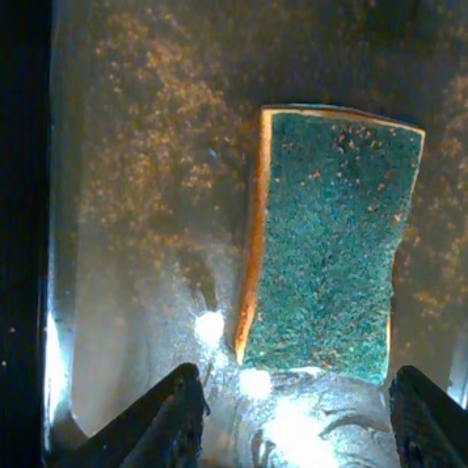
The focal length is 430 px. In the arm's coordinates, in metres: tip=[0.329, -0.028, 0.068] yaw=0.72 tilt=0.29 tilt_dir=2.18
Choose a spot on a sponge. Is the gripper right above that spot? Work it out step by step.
Sponge: pixel (340, 155)
Going straight down, the gripper lands at: (290, 315)
Offset right in the image ≈ 0.016 m
Offset up in the image ≈ 0.053 m
Image right, in the arm's axes = (cos(yaw), sin(yaw)) = (cos(0.72), sin(0.72)) = (0.752, 0.659)
Image up, in the arm's axes = (-sin(yaw), cos(yaw)) = (-0.659, 0.752)
Move = offset right × image right + offset up × image up = 0.016 × (0.752, 0.659) + 0.053 × (-0.659, 0.752) = (-0.023, 0.050) m
New position = tip + move = (0.329, -0.028) + (-0.023, 0.050) = (0.306, 0.022) m
Length of the move = √((-0.023)² + 0.050²) = 0.055 m
Lined up (within 0.02 m)? 0.055 ≥ 0.02, so no
